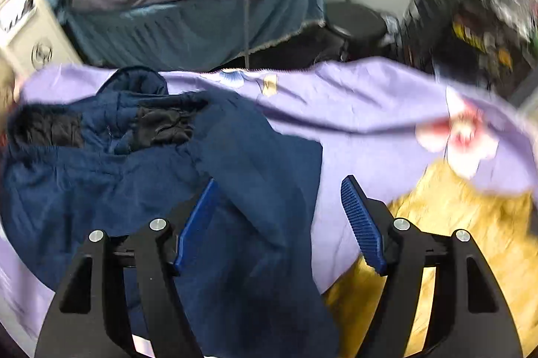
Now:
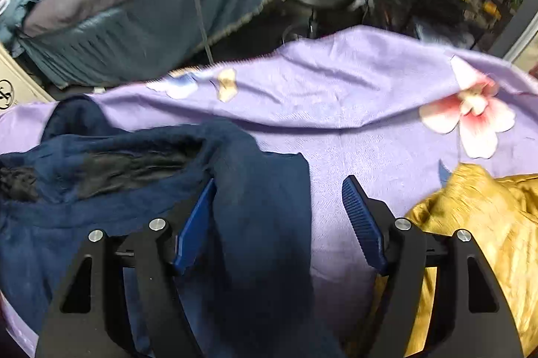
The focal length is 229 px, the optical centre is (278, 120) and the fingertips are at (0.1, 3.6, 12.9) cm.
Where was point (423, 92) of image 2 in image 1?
[420, 114]
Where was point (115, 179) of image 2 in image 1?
[167, 130]
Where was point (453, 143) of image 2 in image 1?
[440, 158]
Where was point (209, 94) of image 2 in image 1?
[254, 90]
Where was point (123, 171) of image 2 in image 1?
[175, 124]
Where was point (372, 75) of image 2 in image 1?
[381, 96]
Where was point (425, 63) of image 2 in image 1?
[425, 93]
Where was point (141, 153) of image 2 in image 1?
[193, 110]
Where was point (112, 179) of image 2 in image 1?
[164, 130]
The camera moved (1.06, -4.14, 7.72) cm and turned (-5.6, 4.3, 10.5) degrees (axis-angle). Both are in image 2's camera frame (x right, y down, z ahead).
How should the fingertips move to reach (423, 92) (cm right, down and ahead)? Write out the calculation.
Same point in image 1: (420, 114)
Lens distortion: large, but it mostly cancels out here
Corrected for the turn = (420, 114) rotated by (5.6, -4.3, -10.5) degrees = (394, 69)
Shift in x = 394 − 423 = -29 px
Pixels from centre = 394 − 278 = 116 px
Depth = (focal length × move right − pixels from centre × move ahead) ÷ shift = (229 × 1.06 − 116 × 7.72) ÷ (-29) = (242.74 − 895.52) ÷ (-29) = -652.78 ÷ (-29) = 22.5 cm
Right of the camera ≈ 16.8 cm
Down from the camera ≈ -3.2 cm
From the fingertips = (right, down, depth) − fingertips = (16.8, -3.2, 22.5) − (0.1, 3.6, 12.9) = (16.7, -6.8, 9.6) cm
Would closing now pinch that exact spot? no
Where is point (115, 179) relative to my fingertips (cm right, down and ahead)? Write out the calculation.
Same point in image 1: (167, 130)
Lens distortion: too large to triangulate
Estimated depth ≈ 16.0 cm
Right of the camera ≈ -14.5 cm
Down from the camera ≈ 5.3 cm
From the fingertips = (right, down, depth) − fingertips = (-14.5, 5.3, 16.0) − (0.1, 3.6, 12.9) = (-14.6, 1.7, 3.1) cm
Would closing now pinch that exact spot? no
